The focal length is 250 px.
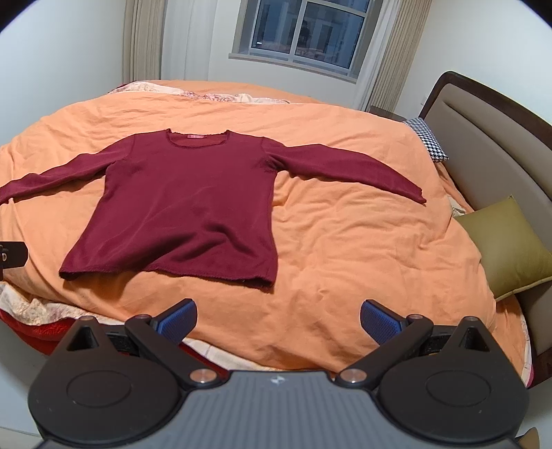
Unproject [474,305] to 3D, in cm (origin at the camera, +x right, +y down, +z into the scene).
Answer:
(40.4, 13.5, 40.4)

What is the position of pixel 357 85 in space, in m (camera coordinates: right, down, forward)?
(0.848, -1.686, 2.339)

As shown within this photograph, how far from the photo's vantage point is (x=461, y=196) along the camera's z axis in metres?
0.98

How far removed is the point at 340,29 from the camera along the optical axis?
2.42m

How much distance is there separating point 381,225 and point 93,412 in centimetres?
53.7

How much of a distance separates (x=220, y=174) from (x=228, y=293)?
1.016 feet

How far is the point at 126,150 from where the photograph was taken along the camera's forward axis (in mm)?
567

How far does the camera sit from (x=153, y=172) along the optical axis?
53.5 cm

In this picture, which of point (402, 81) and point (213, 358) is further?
point (402, 81)

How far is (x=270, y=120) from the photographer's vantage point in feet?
2.71

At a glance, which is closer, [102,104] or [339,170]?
[339,170]

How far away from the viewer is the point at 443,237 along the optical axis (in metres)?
0.55

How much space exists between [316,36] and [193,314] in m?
3.65

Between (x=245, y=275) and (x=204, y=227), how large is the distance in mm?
129

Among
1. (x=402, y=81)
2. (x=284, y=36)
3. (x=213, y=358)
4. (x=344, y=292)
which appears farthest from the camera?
(x=284, y=36)

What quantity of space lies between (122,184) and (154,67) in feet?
8.97

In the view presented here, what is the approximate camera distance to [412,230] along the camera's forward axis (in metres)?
0.51

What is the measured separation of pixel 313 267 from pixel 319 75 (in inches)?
105.42

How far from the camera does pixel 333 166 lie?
610mm

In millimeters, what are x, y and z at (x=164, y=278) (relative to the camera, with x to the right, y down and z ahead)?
(-176, 58, 360)

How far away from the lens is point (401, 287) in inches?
15.77

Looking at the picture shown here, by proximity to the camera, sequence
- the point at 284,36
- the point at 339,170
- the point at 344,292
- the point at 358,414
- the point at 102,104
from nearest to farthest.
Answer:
the point at 358,414 → the point at 344,292 → the point at 339,170 → the point at 102,104 → the point at 284,36

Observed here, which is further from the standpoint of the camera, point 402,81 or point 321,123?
point 402,81
